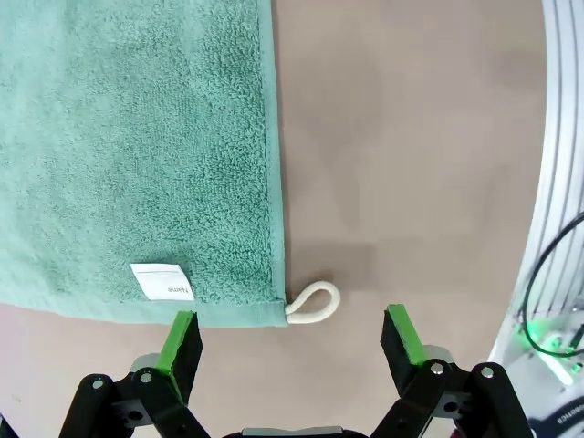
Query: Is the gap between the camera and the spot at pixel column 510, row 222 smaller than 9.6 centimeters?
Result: no
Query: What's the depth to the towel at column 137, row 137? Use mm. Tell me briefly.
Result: The distance between the lens and the towel at column 137, row 137 is 156 millimeters.
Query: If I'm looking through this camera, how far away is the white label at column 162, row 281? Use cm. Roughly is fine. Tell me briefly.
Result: From the lens, the white label at column 162, row 281 is about 18 centimeters away.
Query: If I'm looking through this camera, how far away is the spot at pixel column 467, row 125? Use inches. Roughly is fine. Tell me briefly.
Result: The camera is separated from the spot at pixel column 467, row 125 by 6 inches.
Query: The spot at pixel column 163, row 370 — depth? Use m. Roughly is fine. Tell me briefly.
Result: The spot at pixel column 163, row 370 appears at a camera distance of 0.10 meters.
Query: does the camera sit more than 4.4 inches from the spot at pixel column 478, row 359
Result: yes
